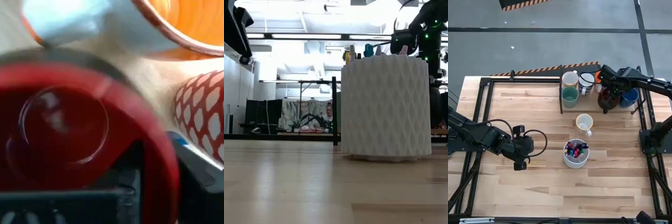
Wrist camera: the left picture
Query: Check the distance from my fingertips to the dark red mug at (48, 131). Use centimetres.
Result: 8.5
